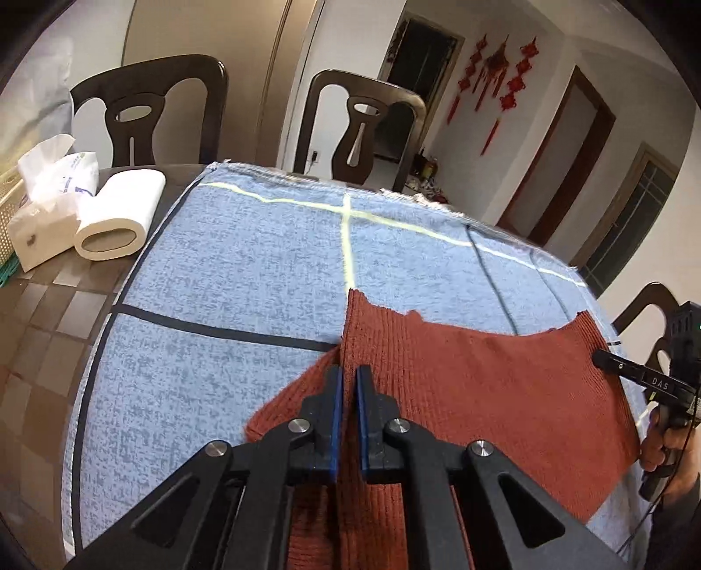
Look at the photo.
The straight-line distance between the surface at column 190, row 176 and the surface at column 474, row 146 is 272.2 cm.
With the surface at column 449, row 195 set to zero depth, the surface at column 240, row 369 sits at -241.5 cm.
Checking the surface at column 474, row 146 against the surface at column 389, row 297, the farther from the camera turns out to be the surface at column 474, row 146.
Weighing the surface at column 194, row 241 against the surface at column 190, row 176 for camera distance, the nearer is the surface at column 194, row 241.
